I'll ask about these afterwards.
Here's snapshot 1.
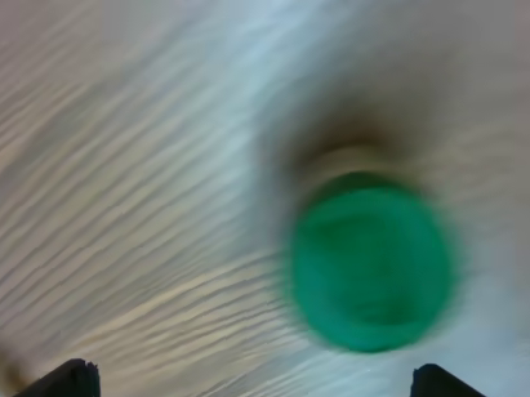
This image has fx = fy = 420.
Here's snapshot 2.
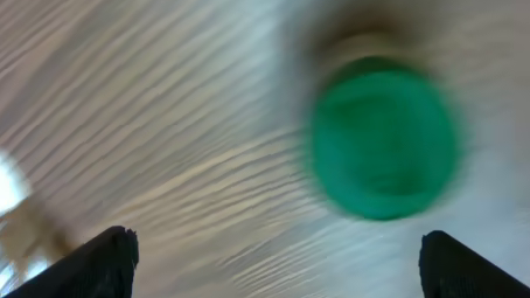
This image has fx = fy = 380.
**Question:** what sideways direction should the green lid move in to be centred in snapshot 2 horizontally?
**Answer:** Left.

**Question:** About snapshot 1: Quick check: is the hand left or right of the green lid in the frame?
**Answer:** Left.

